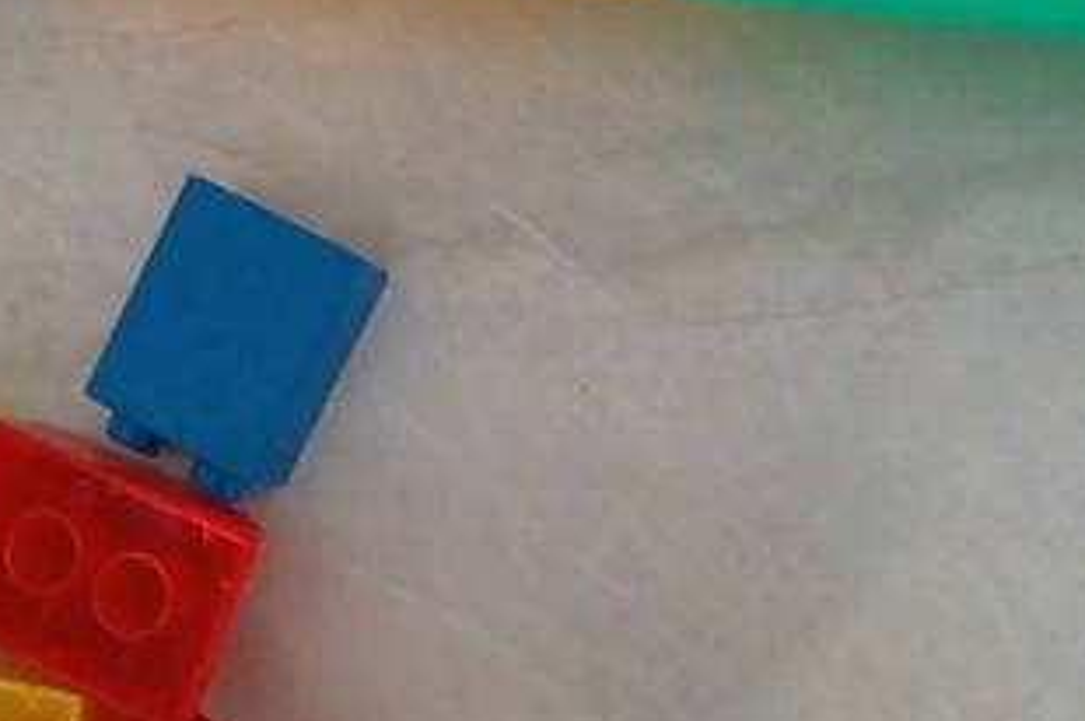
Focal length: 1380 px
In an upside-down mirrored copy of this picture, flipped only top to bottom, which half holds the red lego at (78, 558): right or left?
left
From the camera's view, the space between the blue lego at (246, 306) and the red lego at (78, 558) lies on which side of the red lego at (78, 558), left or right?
right
